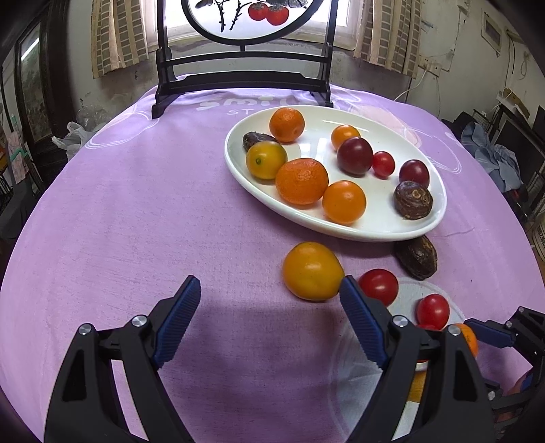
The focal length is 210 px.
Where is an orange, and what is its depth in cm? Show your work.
Location: (301, 182)
Edges: (275, 181), (328, 181)
Apparent size = 328 − 275 = 53 px
Actual size ≈ 4.4 cm
Distance = focal length × actual size / apparent size = 210 × 4.4 / 53 = 17.4 cm
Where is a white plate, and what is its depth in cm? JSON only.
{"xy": [381, 223], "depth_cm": 17.2}
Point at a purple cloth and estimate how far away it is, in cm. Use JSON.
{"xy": [146, 208], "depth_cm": 17.7}
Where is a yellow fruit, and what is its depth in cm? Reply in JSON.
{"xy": [265, 157], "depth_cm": 17.2}
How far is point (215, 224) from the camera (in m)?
0.17
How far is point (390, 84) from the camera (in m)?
0.79
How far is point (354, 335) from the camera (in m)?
0.12
